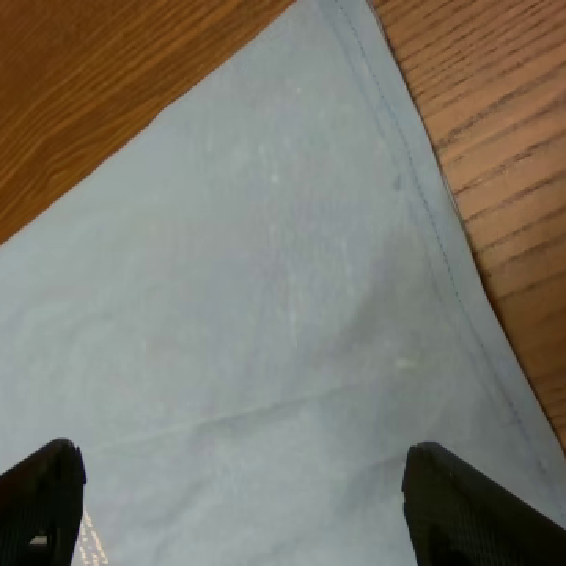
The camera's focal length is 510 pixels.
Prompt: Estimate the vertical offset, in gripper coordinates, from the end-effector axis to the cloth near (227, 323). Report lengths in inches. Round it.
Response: Go 2 inches down.

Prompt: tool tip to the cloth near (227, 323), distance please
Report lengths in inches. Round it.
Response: 6 inches from the fingertips.

